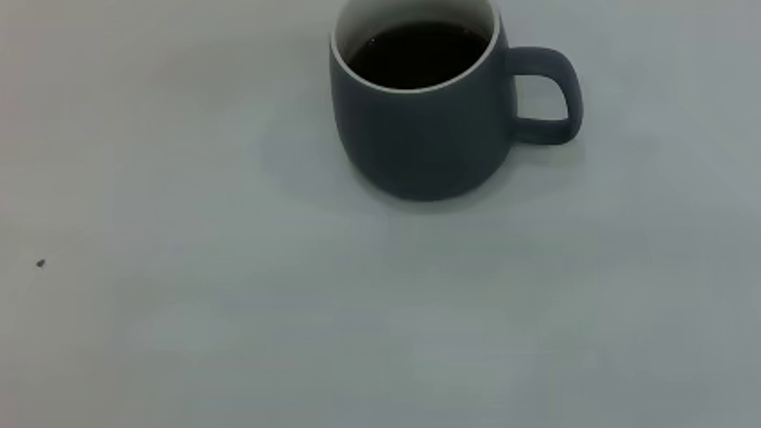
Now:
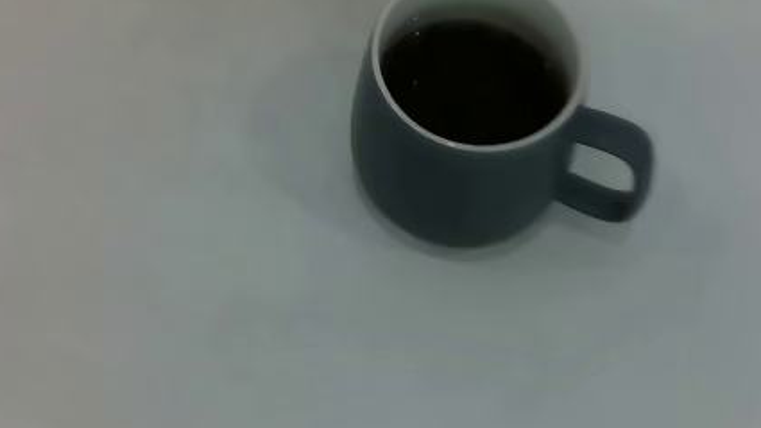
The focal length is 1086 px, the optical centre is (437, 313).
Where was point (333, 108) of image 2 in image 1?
[324, 129]
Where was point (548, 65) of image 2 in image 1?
[474, 30]
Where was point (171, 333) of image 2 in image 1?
[237, 320]
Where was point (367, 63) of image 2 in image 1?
[332, 59]
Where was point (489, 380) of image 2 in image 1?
[500, 289]
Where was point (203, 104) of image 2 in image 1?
[222, 154]
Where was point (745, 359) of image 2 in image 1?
[706, 219]
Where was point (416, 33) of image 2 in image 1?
[371, 40]
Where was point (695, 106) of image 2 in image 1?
[612, 51]
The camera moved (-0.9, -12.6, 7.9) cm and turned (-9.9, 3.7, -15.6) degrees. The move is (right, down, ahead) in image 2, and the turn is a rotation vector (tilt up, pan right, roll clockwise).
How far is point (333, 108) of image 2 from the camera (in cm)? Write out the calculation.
Match in image 1: (324, 129)
Lens distortion: small
Corrected for the turn = (324, 129) rotated by (9.9, -3.7, 15.6) degrees = (329, -107)
Shift in y = -107 - 108 = -215 px
Pixels from centre = -107 - 313 = -420 px
Depth = (focal length · move down - pixels from centre · move ahead) / shift = (1086 · (-12.6) - (-420) · 7.9) / (-215) = (-13683.6 - (-3318)) / (-215) = -10365.6 / (-215) = 48.2 cm
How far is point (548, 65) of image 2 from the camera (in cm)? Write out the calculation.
Match in image 1: (474, 30)
Lens distortion: small
Corrected for the turn = (474, 30) rotated by (9.9, -3.7, 15.6) degrees = (510, -166)
Shift in y = -166 - 65 = -231 px
Pixels from centre = -166 - 313 = -479 px
Depth = (focal length · move down - pixels from centre · move ahead) / shift = (1086 · (-12.6) - (-479) · 7.9) / (-231) = (-13683.6 - (-3784.1)) / (-231) = -9899.5 / (-231) = 42.9 cm
